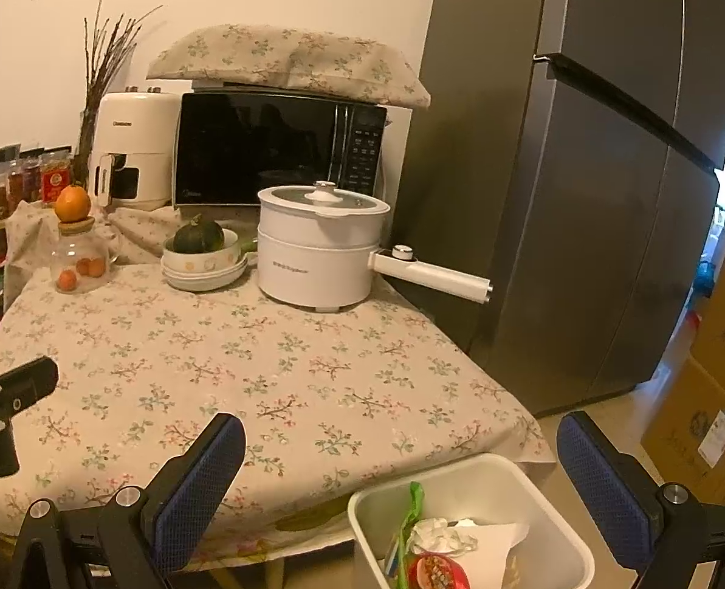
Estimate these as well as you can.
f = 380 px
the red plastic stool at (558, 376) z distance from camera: Can't see any red plastic stool.
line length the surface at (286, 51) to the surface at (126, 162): 44 cm.
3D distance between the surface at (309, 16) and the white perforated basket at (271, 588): Not found.
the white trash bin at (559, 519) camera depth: 33 cm.
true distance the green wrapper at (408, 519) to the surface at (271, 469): 16 cm.
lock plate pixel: Not in the image.
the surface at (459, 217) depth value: 81 cm.
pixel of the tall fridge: (570, 154)
